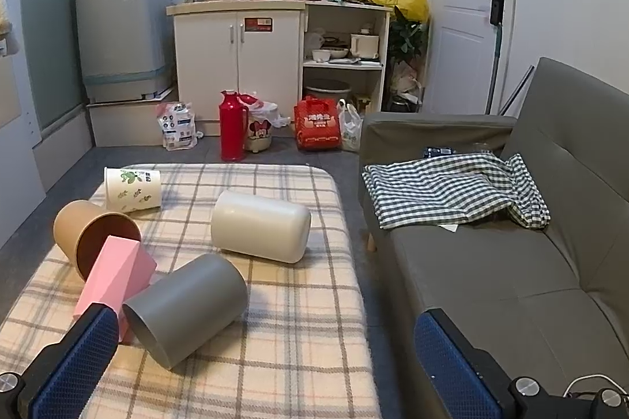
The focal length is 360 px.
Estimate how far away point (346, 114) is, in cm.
185.2
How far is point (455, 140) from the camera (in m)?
1.05
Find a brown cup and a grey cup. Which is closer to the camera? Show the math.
Brown cup: at (83, 225), depth ≈ 32.9 cm
Grey cup: at (196, 301), depth ≈ 29.5 cm
Depths: 29.5 < 32.9
Closer: grey cup
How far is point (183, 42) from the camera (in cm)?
179.3
